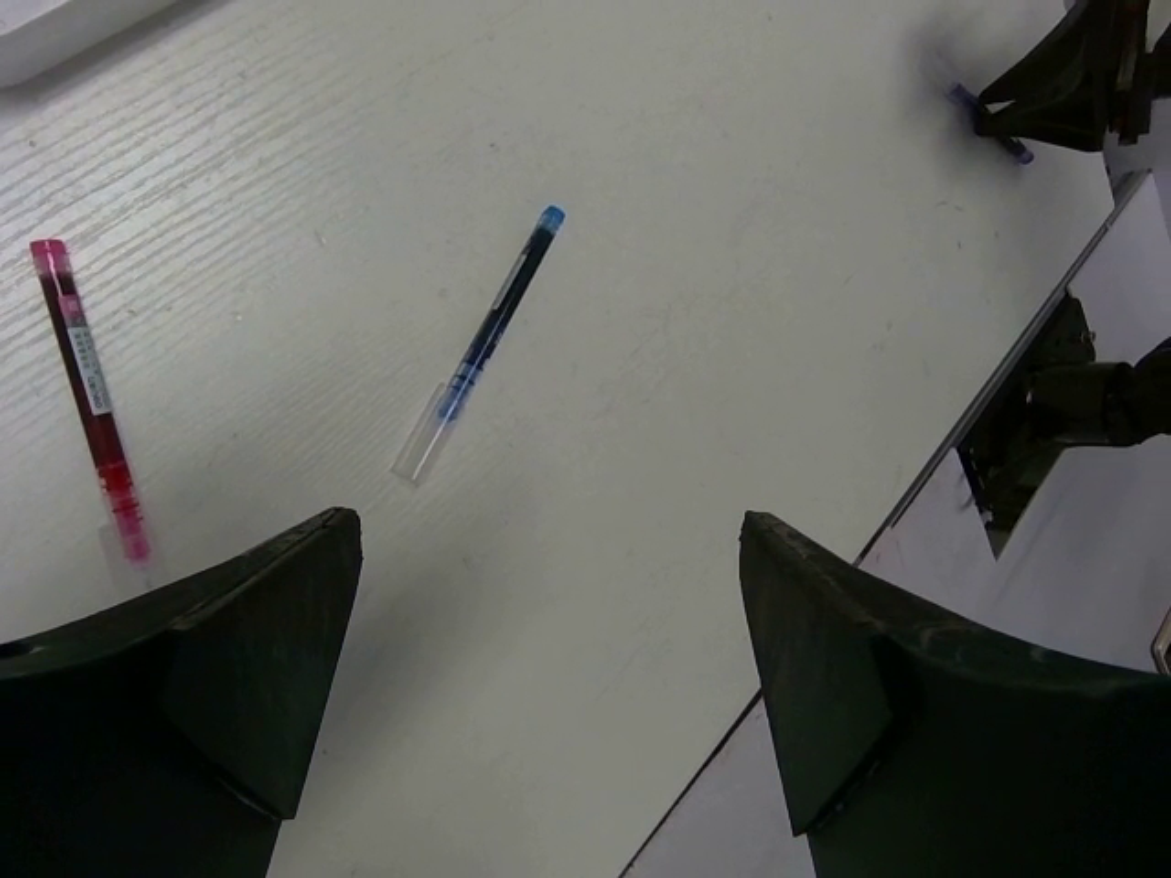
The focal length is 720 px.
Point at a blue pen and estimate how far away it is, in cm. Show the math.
Position in the image: (480, 341)
Edge pixels: (404, 480), (556, 207)
Span in the image = √((556 − 404)² + (480 − 207)²) = 312 px
Real span ≈ 14.4 cm
Depth = focal length × real span / span in the image = 720 × 14.4 / 312 = 33.2 cm
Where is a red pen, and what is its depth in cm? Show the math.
Position in the image: (85, 392)
Edge pixels: (45, 240), (140, 562)
Span in the image = √((140 − 45)² + (562 − 240)²) = 336 px
Real span ≈ 11.4 cm
Depth = focal length × real span / span in the image = 720 × 11.4 / 336 = 24.4 cm
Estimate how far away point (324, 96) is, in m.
0.28
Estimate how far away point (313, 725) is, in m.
0.12
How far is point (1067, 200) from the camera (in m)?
0.60
